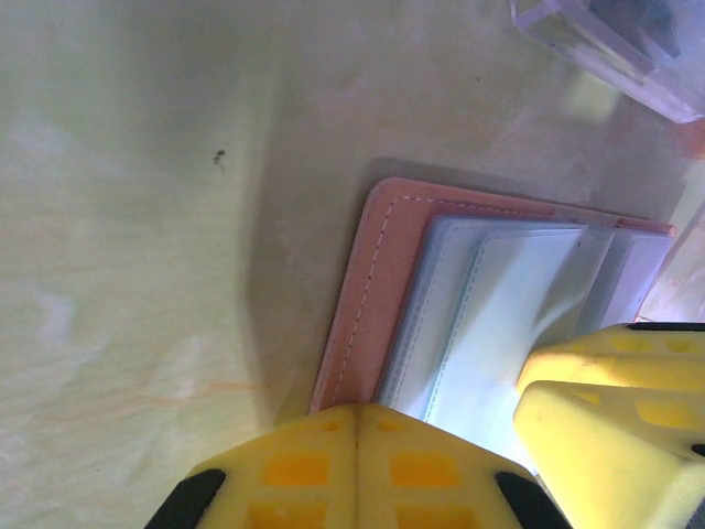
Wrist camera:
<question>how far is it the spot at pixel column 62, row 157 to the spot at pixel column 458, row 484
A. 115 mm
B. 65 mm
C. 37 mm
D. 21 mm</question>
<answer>B. 65 mm</answer>
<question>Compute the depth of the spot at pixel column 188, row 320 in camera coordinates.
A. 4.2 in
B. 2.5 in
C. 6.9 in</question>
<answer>B. 2.5 in</answer>
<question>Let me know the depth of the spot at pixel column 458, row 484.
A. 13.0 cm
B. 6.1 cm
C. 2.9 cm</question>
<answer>B. 6.1 cm</answer>
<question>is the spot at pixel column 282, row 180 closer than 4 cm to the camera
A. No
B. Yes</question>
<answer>A. No</answer>
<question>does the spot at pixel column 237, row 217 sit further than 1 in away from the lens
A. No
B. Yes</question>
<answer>B. Yes</answer>
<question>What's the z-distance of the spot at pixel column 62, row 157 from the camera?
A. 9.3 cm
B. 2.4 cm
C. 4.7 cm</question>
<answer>C. 4.7 cm</answer>
